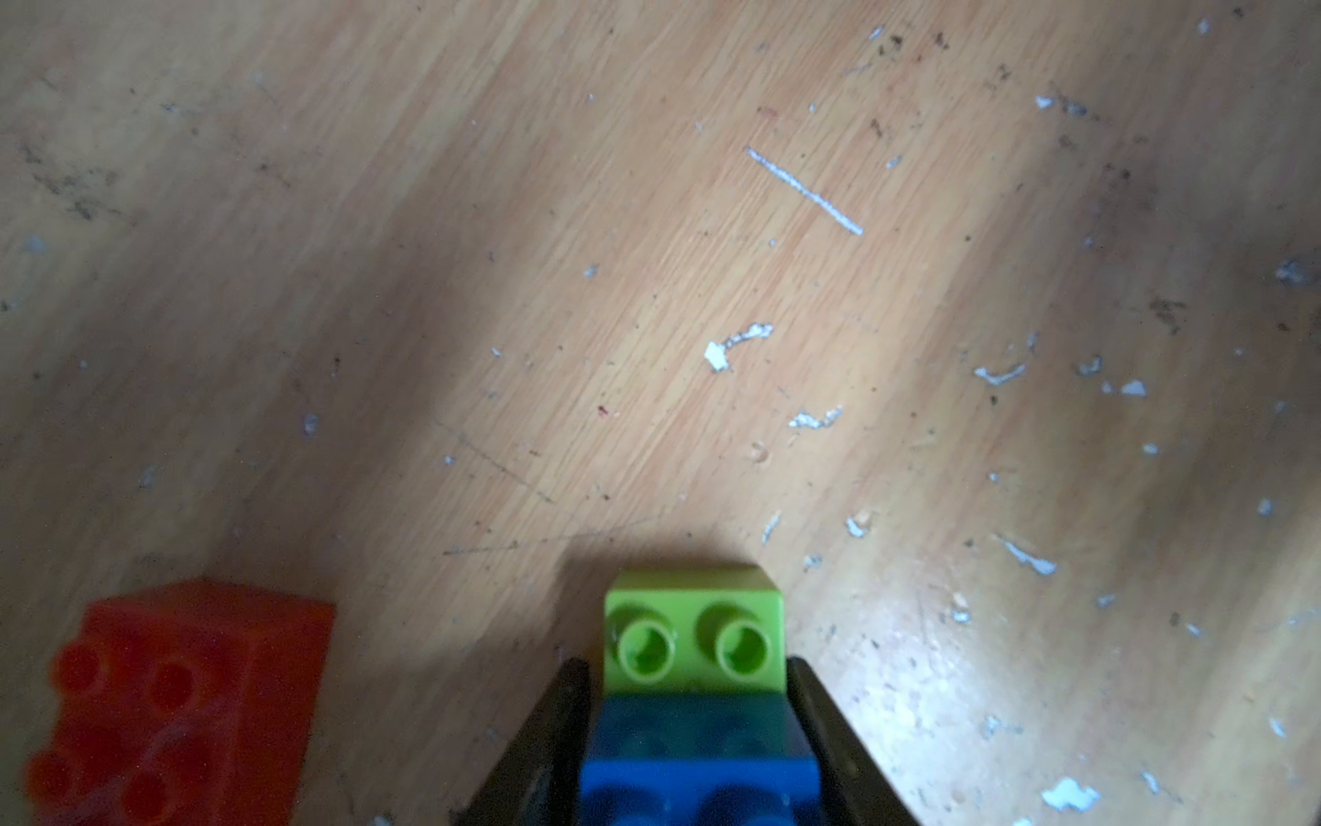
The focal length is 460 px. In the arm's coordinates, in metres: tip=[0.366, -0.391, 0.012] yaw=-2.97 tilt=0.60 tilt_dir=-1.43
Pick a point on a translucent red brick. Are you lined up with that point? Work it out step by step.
Translucent red brick: pixel (179, 707)
Going straight down, the gripper lands at: (675, 679)
Error right in the picture ≈ -0.083 m
Error up in the picture ≈ 0.004 m
Picture right, in the arm's axes = (cos(yaw), sin(yaw)) = (cos(-2.97), sin(-2.97)) = (-0.985, -0.171)
Picture up, in the arm's axes = (-sin(yaw), cos(yaw)) = (0.171, -0.985)
Move = error right × picture right + error up × picture up = -0.083 × (-0.985, -0.171) + 0.004 × (0.171, -0.985) = (0.082, 0.010) m
New position = tip + move = (0.366, -0.391) + (0.082, 0.010) = (0.448, -0.381) m
Distance to move = √(0.082² + 0.010²) = 0.083 m
Lined up (within 0.02 m)? 0.083 ≥ 0.02, so no
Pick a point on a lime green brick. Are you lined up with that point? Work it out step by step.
Lime green brick: pixel (693, 637)
Going straight down, the gripper lands at: (675, 679)
Error right in the picture ≈ 0.002 m
Error up in the picture ≈ 0.014 m
Picture right, in the arm's axes = (cos(yaw), sin(yaw)) = (cos(-2.97), sin(-2.97)) = (-0.985, -0.171)
Picture up, in the arm's axes = (-sin(yaw), cos(yaw)) = (0.171, -0.985)
Move = error right × picture right + error up × picture up = 0.002 × (-0.985, -0.171) + 0.014 × (0.171, -0.985) = (0.000, -0.014) m
New position = tip + move = (0.366, -0.391) + (0.000, -0.014) = (0.366, -0.405) m
Distance to move = √(0.000² + (-0.014)²) = 0.014 m
Lined up (within 0.02 m)? 0.014 < 0.02, so yes
